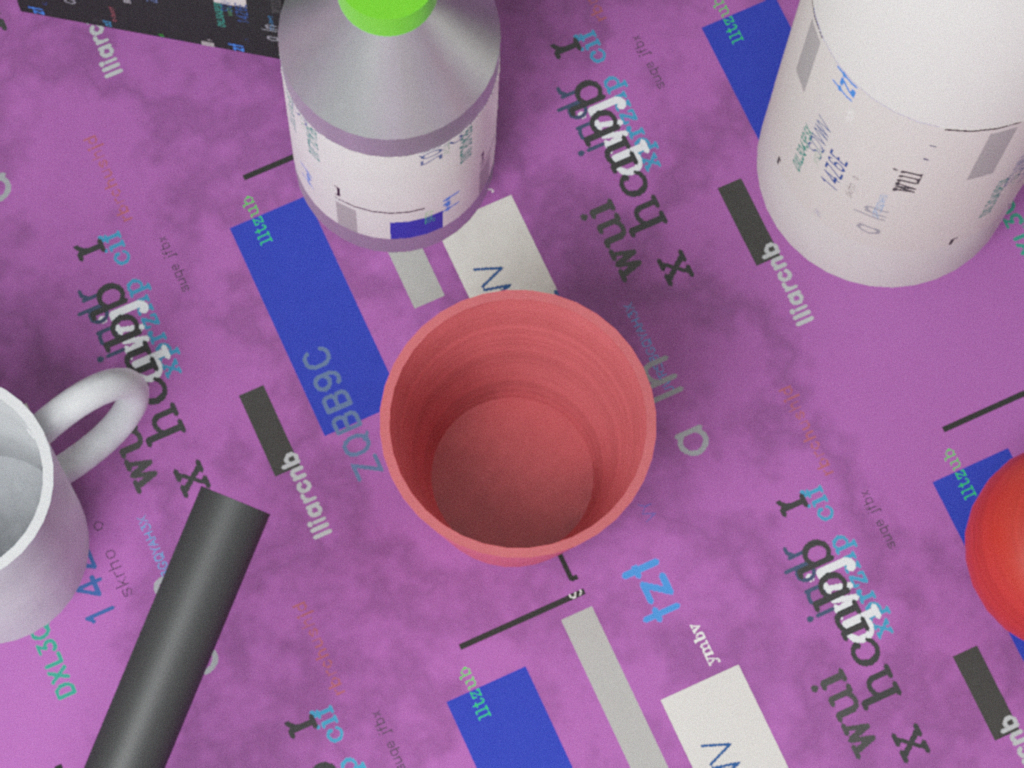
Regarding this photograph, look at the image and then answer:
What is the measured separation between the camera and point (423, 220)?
980mm

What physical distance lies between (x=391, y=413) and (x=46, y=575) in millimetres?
119

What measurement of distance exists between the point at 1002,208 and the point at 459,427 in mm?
192

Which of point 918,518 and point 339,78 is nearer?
point 339,78

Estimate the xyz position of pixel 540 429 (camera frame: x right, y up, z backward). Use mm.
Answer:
(9, -15, -989)

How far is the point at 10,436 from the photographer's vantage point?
0.949m

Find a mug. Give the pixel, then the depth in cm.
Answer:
[60,513], 90.9 cm

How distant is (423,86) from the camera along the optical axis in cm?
89.0

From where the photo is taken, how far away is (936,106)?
2.775 ft

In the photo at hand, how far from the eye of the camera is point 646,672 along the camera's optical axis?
0.973 metres

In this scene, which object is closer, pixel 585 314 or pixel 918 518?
pixel 585 314

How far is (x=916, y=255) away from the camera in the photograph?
976 millimetres

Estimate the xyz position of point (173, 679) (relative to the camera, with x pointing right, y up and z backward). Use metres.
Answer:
(-0.097, -0.085, -0.853)

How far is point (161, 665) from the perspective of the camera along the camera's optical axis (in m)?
0.853

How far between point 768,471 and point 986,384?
0.263 feet

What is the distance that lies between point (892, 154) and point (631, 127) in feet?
0.498

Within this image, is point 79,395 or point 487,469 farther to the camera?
point 487,469

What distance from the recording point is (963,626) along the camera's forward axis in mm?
979
